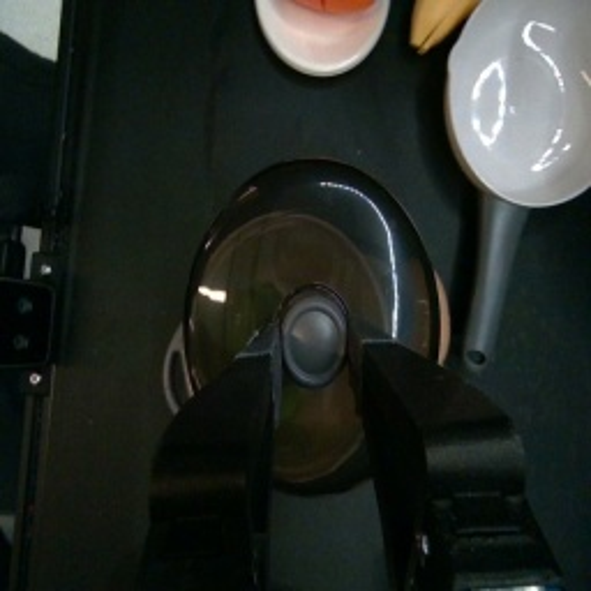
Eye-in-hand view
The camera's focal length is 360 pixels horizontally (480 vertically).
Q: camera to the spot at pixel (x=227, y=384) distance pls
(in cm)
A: 9.5 centimeters
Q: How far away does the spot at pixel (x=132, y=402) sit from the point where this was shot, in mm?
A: 260 millimeters
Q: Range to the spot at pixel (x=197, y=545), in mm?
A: 67 millimeters
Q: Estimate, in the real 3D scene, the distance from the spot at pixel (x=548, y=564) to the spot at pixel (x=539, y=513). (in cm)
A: 24.3 centimeters
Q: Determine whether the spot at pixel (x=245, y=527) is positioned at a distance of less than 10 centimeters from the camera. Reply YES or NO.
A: YES
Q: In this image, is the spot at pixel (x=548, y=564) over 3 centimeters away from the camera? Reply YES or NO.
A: YES
